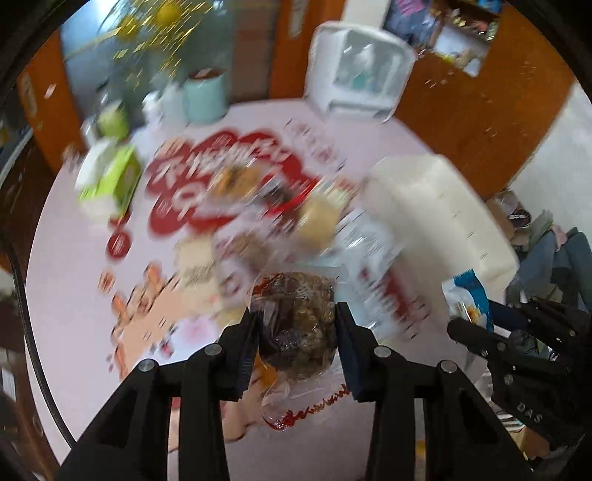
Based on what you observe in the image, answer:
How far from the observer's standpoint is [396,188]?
1.485 ft

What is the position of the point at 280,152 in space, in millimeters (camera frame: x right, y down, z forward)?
(-30, -212, 462)

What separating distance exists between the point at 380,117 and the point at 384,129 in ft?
0.142

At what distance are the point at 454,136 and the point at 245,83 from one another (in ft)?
5.777

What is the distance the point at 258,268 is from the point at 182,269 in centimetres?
11.5

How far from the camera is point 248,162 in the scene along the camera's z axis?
1.428 feet

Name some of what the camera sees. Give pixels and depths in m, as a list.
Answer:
- green box [111, 177]: 0.289 m
- white fan-like appliance [359, 70]: 0.455 m

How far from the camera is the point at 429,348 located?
296 millimetres

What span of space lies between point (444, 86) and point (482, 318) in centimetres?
210.8

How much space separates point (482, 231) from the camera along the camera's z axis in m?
0.377

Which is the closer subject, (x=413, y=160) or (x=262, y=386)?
(x=262, y=386)

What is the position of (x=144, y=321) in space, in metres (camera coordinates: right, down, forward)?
(-0.212, 0.100, 0.259)

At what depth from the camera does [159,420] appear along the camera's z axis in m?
0.046

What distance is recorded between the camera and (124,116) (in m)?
0.378

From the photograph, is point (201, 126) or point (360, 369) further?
point (201, 126)

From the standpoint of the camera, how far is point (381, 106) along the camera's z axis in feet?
1.745

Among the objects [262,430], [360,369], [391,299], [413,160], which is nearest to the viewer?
[360,369]

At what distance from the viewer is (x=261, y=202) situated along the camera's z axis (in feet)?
1.157
